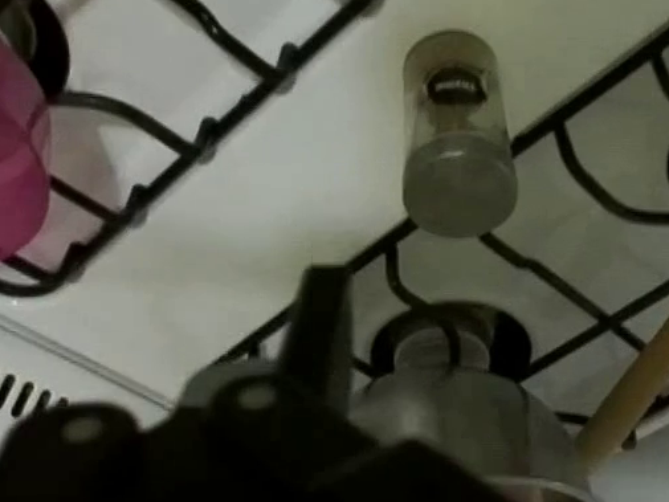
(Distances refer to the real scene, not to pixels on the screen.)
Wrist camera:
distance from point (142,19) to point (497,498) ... 37.3 centimeters
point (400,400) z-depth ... 48.4 centimeters
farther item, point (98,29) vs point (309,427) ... Point (98,29)
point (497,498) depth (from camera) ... 9.2 centimeters
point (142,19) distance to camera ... 43.0 centimeters
